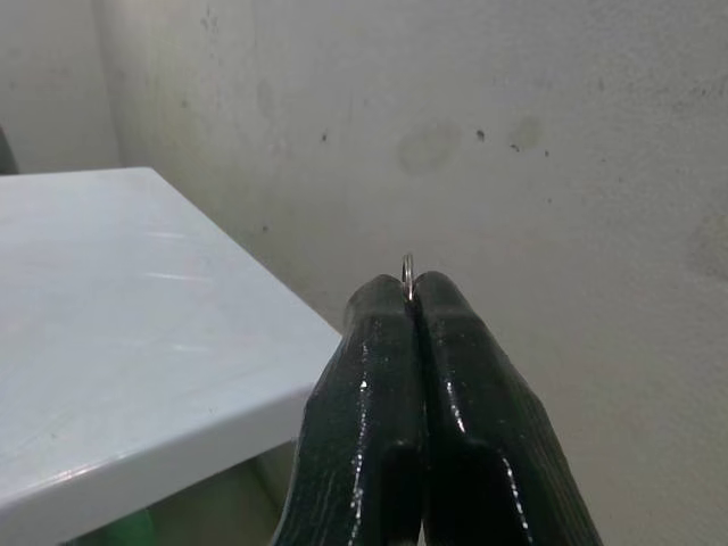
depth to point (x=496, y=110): 35.5 cm.
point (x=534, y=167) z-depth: 33.6 cm.
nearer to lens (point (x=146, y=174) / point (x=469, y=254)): Point (x=469, y=254).
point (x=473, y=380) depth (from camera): 6.3 cm.
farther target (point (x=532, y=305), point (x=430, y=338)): Point (x=532, y=305).
